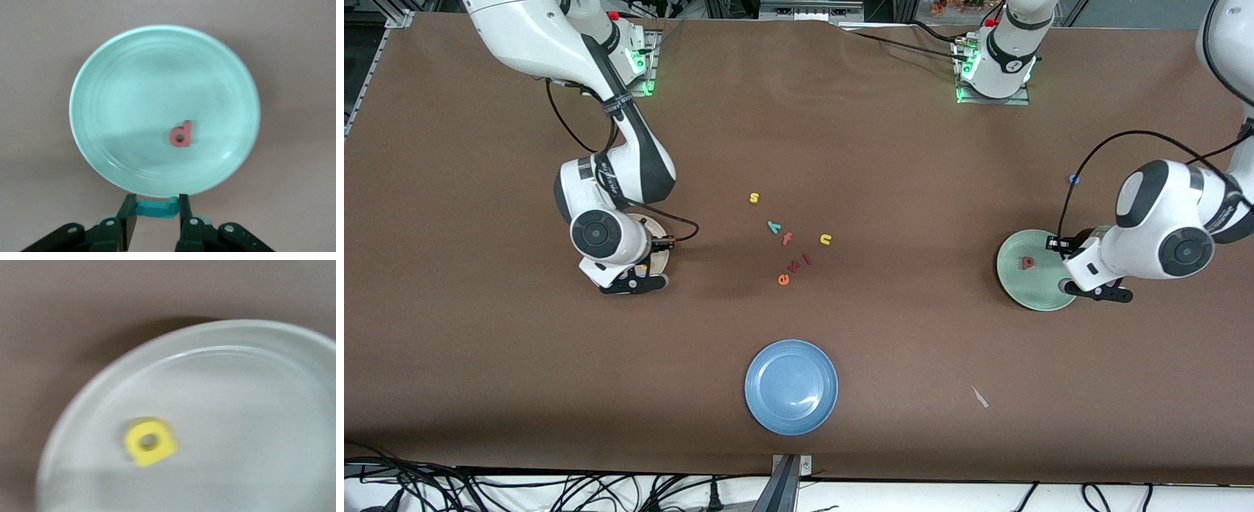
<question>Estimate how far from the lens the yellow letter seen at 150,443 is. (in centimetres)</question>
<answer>Approx. 21.1 cm.</answer>
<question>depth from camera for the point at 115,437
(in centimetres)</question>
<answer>Approx. 20.8 cm.</answer>
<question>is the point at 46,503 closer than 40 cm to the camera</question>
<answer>Yes.</answer>
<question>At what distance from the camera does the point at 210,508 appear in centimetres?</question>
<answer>Approx. 23.9 cm.</answer>
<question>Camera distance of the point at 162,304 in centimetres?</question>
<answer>Approx. 19.5 cm.</answer>
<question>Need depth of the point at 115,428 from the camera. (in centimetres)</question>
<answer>Approx. 20.6 cm.</answer>
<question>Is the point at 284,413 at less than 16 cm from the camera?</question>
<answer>No.</answer>
